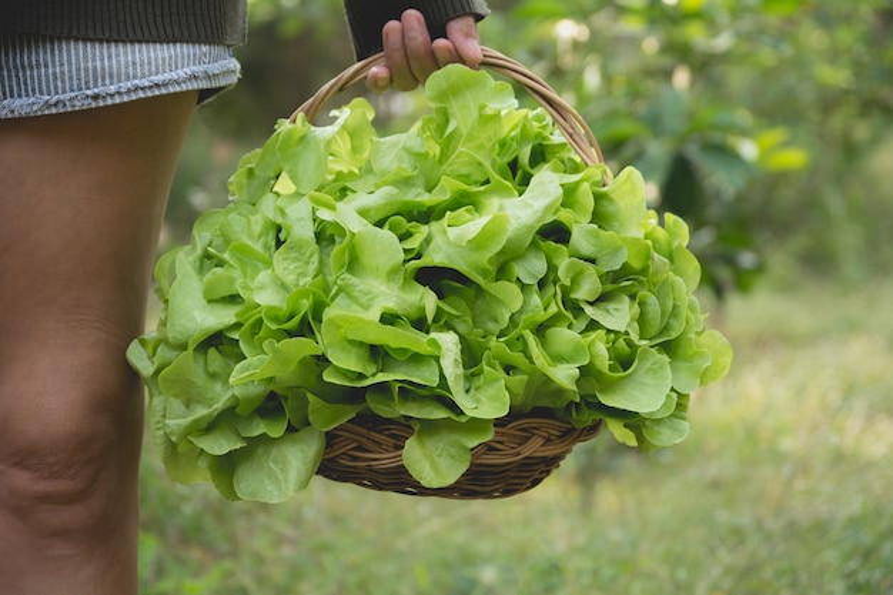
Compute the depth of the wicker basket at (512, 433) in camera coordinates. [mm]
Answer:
1088
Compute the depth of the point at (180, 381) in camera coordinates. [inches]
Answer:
43
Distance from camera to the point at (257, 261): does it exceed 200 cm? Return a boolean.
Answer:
False
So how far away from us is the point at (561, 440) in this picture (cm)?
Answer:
111
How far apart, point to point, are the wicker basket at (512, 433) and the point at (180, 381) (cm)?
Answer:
22
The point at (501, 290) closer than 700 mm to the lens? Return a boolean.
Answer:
False
